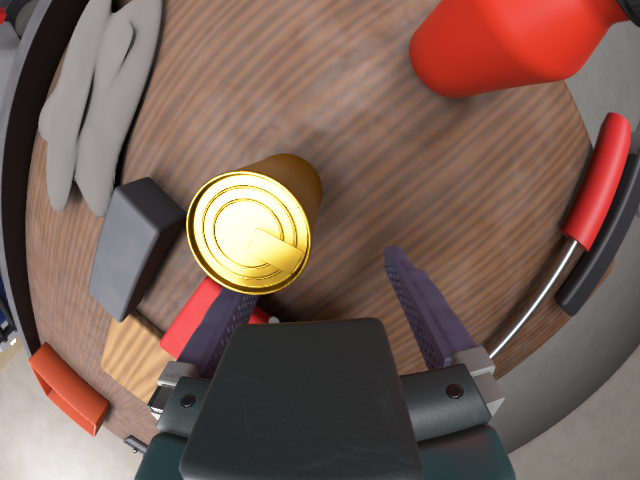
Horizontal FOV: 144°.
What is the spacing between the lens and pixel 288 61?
0.161 meters

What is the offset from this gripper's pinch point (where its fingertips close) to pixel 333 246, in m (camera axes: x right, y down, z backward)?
(0.009, -0.010, -0.052)

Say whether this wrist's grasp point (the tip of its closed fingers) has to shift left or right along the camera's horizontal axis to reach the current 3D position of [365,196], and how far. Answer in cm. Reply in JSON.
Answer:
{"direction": "right", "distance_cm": 3.4}

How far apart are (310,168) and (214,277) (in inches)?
4.13

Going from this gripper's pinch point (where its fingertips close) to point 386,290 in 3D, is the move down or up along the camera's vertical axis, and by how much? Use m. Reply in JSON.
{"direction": "down", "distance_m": 0.033}

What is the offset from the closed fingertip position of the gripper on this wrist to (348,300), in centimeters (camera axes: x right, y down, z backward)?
(2.5, 4.4, -7.4)

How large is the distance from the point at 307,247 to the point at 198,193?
2.18 inches

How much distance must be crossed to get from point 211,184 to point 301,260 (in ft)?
0.178

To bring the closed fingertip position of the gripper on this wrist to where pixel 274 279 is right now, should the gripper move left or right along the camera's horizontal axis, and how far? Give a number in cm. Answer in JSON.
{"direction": "left", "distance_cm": 2.5}

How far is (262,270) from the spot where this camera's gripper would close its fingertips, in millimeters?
56

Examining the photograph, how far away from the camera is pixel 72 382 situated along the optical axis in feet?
1.302

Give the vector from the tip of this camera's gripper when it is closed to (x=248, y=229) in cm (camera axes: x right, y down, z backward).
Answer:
(-3.5, -2.0, 5.5)

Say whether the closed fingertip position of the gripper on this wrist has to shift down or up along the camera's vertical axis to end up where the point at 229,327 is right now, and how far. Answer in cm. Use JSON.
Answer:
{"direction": "down", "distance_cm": 2.2}

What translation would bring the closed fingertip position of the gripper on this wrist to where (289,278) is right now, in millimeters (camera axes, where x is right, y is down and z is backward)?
(-17, 3, 47)

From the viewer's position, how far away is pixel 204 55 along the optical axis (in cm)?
15.8

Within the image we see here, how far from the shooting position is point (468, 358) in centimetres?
6.5

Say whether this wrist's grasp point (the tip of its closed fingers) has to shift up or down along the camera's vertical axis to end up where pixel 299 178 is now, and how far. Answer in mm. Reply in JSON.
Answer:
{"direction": "up", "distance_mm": 48}

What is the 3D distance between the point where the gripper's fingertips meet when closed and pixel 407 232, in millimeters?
87

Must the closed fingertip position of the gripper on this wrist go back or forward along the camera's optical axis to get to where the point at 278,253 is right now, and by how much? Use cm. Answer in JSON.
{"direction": "back", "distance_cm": 5.3}

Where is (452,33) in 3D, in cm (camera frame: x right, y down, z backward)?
(6.5, -10.2, -8.4)
